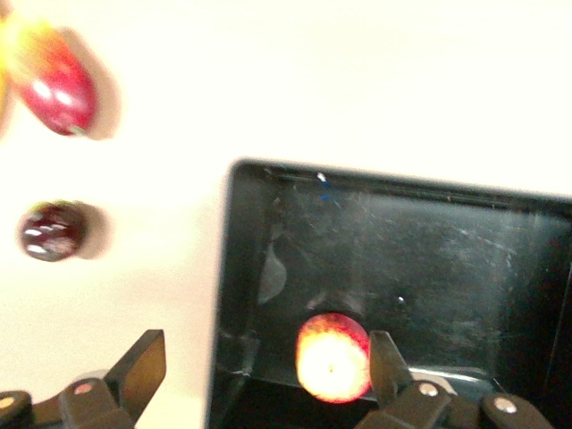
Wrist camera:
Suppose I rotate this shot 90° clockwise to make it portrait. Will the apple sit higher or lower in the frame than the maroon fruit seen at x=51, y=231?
Lower.
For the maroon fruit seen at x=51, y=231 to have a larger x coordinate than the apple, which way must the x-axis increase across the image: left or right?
Left.
